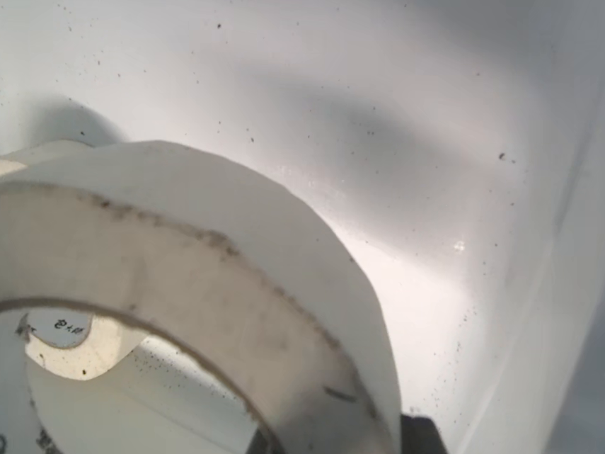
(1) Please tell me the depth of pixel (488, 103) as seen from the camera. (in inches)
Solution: It's 6 in away.
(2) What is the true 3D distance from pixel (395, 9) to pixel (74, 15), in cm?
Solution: Estimated: 16 cm.
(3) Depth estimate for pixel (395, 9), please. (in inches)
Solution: 6 in, roughly.
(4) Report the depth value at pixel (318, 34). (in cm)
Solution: Around 18 cm.
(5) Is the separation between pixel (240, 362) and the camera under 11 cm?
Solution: Yep
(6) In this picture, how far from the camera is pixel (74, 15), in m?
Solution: Somewhere near 0.23 m.
